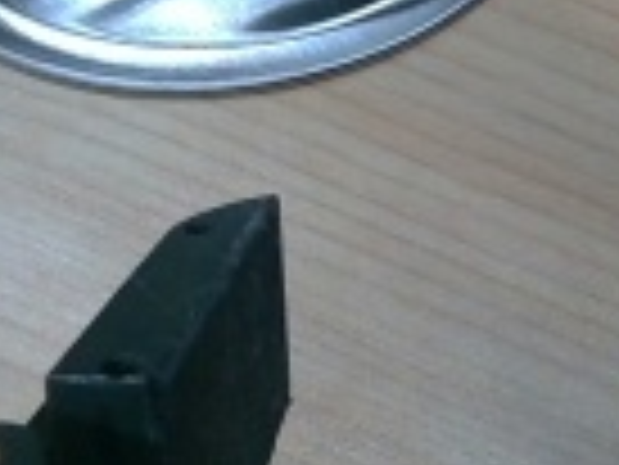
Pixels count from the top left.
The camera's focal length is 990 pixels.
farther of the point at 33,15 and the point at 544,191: The point at 33,15
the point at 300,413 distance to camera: 5.8 in
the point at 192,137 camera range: 6.8 in
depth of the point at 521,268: 6.1 in
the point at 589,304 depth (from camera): 5.9 in
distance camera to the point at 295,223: 6.4 in
